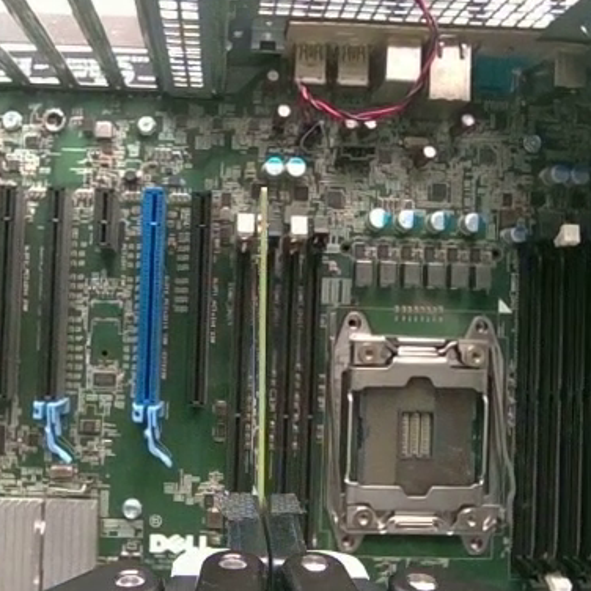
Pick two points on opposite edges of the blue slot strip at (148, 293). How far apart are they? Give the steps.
Actual size ≈ 11.0 cm
Edge pixels: (146, 188), (152, 456)
Apparent size = sqrt((152 - 146)^2 + (456 - 188)^2) = 268 px
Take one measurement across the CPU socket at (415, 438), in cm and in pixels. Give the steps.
Actual size ≈ 8.4 cm
Edge pixels: (412, 534), (419, 338)
Apparent size = sqrt((419 - 412)^2 + (534 - 338)^2) = 196 px
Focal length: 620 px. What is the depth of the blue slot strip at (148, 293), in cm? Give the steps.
Distance from the camera = focal length * actual size / apparent size = 620 * 11.0 / 268 = 25.4 cm
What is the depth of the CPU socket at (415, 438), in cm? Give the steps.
Distance from the camera = focal length * actual size / apparent size = 620 * 8.4 / 196 = 26.6 cm
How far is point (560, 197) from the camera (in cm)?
27.3
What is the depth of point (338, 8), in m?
0.227
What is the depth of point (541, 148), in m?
0.274
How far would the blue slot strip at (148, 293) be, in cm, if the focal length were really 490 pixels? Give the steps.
Distance from the camera = focal length * actual size / apparent size = 490 * 11.0 / 268 = 20.1 cm
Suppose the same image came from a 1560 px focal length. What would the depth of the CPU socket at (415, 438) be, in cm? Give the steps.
Distance from the camera = focal length * actual size / apparent size = 1560 * 8.4 / 196 = 66.9 cm
